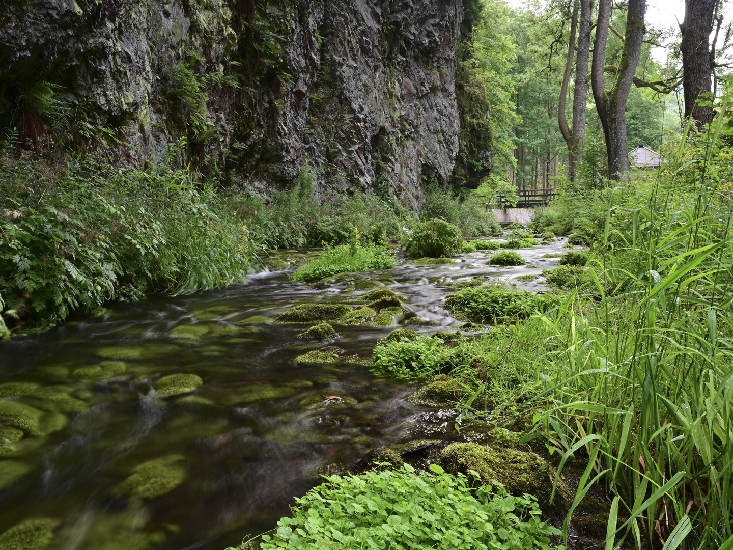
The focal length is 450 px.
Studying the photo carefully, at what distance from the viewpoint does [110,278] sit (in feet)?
17.8

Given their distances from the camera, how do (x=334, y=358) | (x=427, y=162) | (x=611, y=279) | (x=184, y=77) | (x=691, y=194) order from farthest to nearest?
(x=427, y=162) > (x=184, y=77) > (x=334, y=358) > (x=691, y=194) > (x=611, y=279)

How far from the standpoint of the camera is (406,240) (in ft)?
41.0

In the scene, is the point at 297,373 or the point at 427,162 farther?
the point at 427,162

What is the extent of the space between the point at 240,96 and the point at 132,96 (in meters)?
4.57

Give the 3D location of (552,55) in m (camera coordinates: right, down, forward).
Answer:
(9.48, -11.26, 23.57)

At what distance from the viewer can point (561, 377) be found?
2522 mm

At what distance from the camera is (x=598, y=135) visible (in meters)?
19.0

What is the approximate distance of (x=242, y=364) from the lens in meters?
3.95

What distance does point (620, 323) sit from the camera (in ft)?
9.00

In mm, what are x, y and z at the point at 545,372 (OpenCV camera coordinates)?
(1091, 592, 2804)

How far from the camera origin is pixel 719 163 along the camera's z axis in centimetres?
527

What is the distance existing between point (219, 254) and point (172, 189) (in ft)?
4.15

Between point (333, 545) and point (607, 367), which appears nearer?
point (333, 545)

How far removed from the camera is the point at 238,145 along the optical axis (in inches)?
491

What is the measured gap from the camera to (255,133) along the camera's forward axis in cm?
1306

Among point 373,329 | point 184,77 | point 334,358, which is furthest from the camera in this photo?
point 184,77

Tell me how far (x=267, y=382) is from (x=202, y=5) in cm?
1046

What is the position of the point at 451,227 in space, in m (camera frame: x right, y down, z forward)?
(2.12, -1.20, 11.46)

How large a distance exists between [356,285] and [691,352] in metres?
6.02

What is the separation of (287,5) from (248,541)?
49.7 ft

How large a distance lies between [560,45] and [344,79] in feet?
46.8
